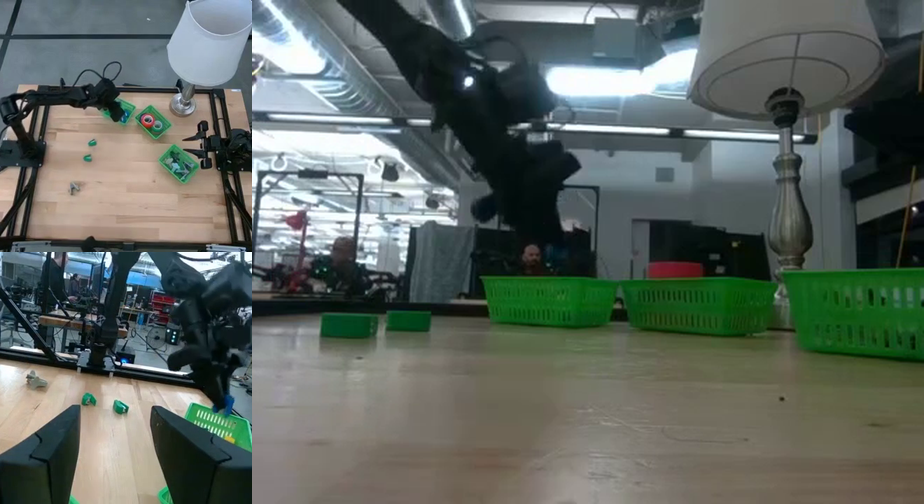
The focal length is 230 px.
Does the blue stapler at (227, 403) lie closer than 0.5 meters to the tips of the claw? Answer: yep
